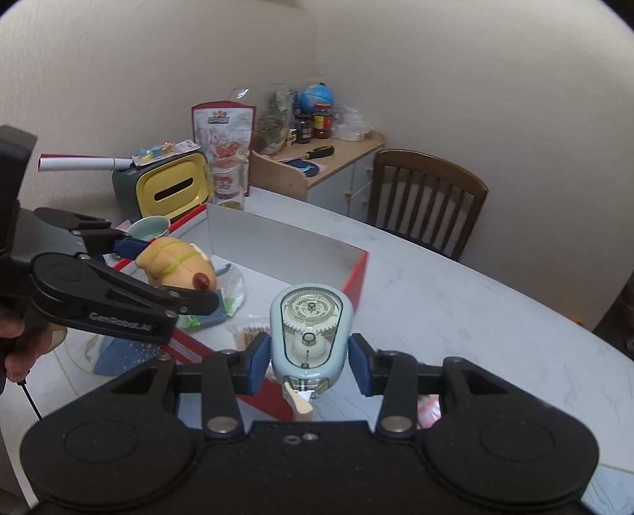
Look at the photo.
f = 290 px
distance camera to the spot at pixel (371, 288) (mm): 477
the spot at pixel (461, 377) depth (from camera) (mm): 76
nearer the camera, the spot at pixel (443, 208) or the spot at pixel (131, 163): spot at pixel (131, 163)
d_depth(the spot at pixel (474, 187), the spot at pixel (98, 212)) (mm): 333
